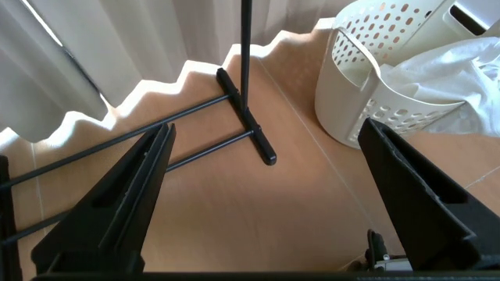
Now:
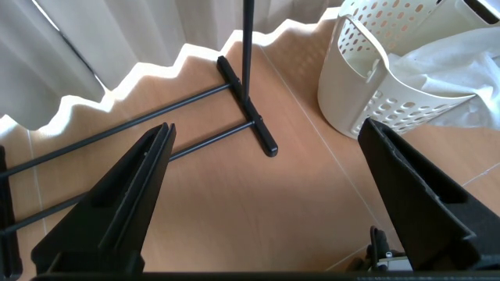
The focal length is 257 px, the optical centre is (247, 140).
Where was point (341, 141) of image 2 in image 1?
[339, 150]
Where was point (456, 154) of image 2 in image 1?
[452, 160]
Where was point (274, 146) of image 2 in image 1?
[273, 154]
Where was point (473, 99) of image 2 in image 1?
[463, 106]
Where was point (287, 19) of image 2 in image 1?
[282, 30]
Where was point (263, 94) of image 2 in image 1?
[261, 105]
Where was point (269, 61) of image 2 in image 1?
[267, 73]
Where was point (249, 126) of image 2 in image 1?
[248, 136]
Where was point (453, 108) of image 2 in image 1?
[445, 115]
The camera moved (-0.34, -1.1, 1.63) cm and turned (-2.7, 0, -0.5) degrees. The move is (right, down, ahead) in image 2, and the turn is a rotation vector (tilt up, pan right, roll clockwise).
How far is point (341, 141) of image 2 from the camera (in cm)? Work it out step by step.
Same point in image 1: (339, 150)
Lens distortion: small
With the camera's turn undone = (339, 150) rotated by (2.7, 0, 0.5) degrees = (339, 139)
Disparity in x = 339 - 341 = -2 px, too small to triangulate
Depth ≈ 84.9 cm
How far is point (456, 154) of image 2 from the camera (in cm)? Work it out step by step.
Same point in image 1: (452, 160)
Lens distortion: small
With the camera's turn undone = (452, 160) rotated by (2.7, 0, 0.5) degrees = (451, 150)
Disparity in x = 451 - 456 = -5 px, too small to triangulate
Depth ≈ 84.0 cm
